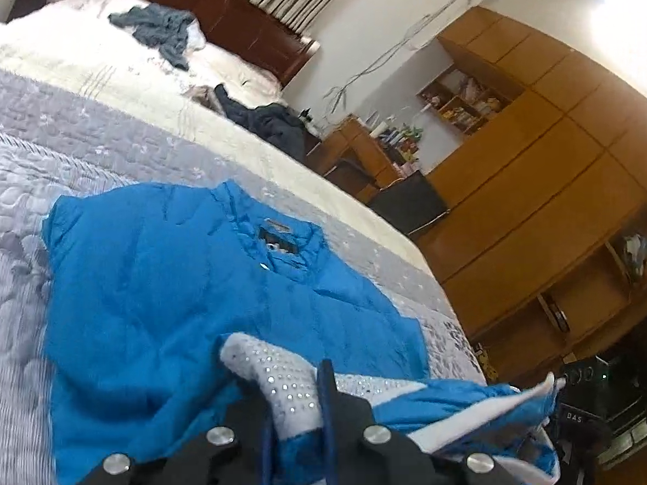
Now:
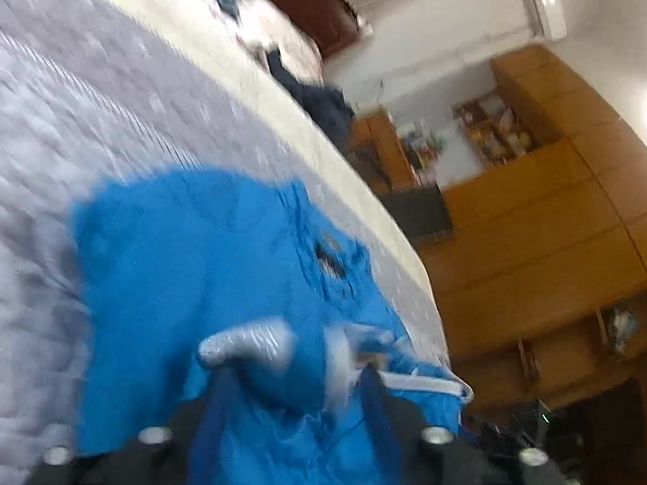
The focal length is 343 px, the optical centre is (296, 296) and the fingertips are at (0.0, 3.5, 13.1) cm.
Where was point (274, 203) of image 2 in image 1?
[206, 199]
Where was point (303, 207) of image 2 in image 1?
[238, 199]
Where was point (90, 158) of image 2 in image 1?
[53, 194]
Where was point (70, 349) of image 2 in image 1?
[45, 309]
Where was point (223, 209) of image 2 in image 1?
[158, 208]
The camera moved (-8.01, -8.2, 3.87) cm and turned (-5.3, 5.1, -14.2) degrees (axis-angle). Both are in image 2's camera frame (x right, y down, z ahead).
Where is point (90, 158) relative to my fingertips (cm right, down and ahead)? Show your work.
Same point in image 1: (53, 194)
Lens distortion: too large to triangulate
Estimated depth: about 18.2 cm
Right of the camera: about -13.5 cm
Down from the camera: about -9.0 cm
Offset = (right, down, depth) - fingertips = (-13.5, -9.0, 18.2) - (0.0, 3.5, 13.1) = (-13.5, -12.5, 5.1) cm
Between the fingers? no
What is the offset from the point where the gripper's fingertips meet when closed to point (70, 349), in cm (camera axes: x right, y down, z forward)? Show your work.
Same point in image 1: (45, 309)
Lens distortion: too large to triangulate
Estimated depth: about 14.5 cm
Right of the camera: about -11.4 cm
Down from the camera: about 2.7 cm
Offset = (right, down, depth) - fingertips = (-11.4, 2.7, 14.5) - (0.0, 3.5, 13.1) = (-11.4, -0.8, 1.4) cm
Between the fingers? no
